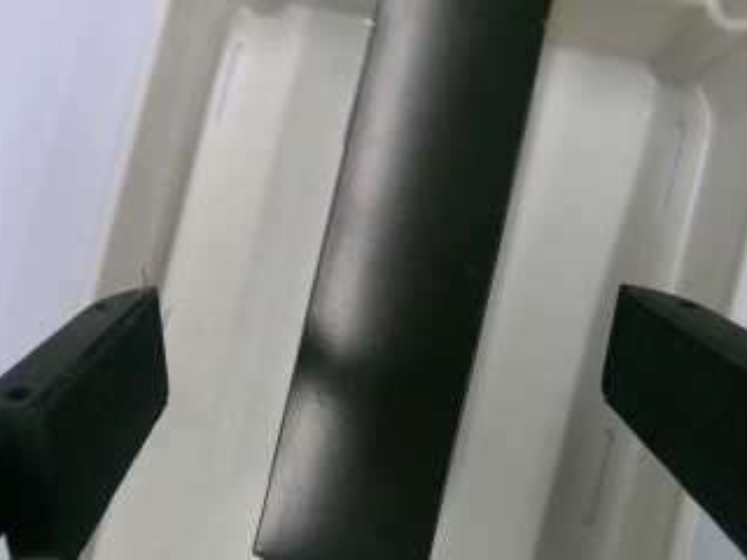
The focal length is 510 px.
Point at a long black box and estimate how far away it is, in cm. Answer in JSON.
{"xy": [419, 267], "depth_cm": 14.0}
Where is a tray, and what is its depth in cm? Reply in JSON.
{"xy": [185, 211], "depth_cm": 21.2}
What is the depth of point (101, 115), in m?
0.223
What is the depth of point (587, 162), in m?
0.187
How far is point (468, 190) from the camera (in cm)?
13.9
